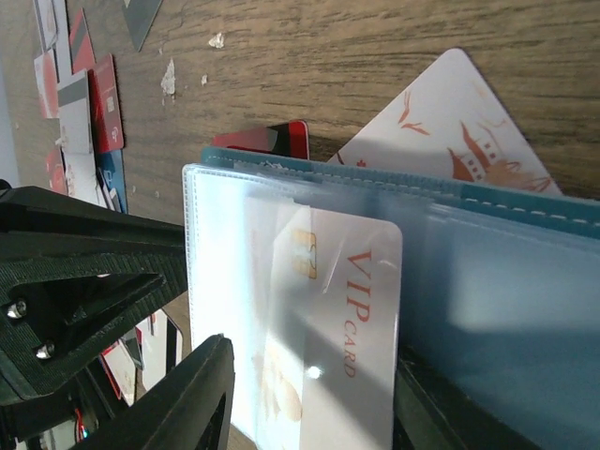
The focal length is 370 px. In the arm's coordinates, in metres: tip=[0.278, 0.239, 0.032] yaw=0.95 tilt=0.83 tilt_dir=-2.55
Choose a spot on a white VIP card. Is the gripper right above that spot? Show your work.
White VIP card: at (323, 358)
Spot straight below the gripper: (304, 357)
Error right in the image ≈ 0.008 m
Error up in the image ≈ 0.004 m
Image right, in the arm's axes = (cos(yaw), sin(yaw)) = (cos(0.95), sin(0.95)) = (0.582, 0.813)
Image up, in the arm's axes = (-sin(yaw), cos(yaw)) = (-0.813, 0.582)
Move = error right × image right + error up × image up = 0.008 × (0.582, 0.813) + 0.004 × (-0.813, 0.582) = (0.001, 0.009) m
New position = tip + move = (0.278, 0.239) + (0.001, 0.009) = (0.279, 0.248) m
Length of the move = √(0.001² + 0.009²) = 0.009 m
Lined up (within 0.02 m)? 0.009 < 0.02, so yes
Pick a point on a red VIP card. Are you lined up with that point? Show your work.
Red VIP card: at (107, 122)
Spot straight below the gripper: (304, 357)
Error right in the image ≈ -0.191 m
Error up in the image ≈ 0.075 m
Image right, in the arm's axes = (cos(yaw), sin(yaw)) = (cos(0.95), sin(0.95)) = (0.582, 0.813)
Image up, in the arm's axes = (-sin(yaw), cos(yaw)) = (-0.813, 0.582)
Move = error right × image right + error up × image up = -0.191 × (0.582, 0.813) + 0.075 × (-0.813, 0.582) = (-0.172, -0.112) m
New position = tip + move = (0.278, 0.239) + (-0.172, -0.112) = (0.106, 0.127) m
Length of the move = √((-0.172)² + (-0.112)²) = 0.205 m
Lined up (within 0.02 m)? 0.205 ≥ 0.02, so no
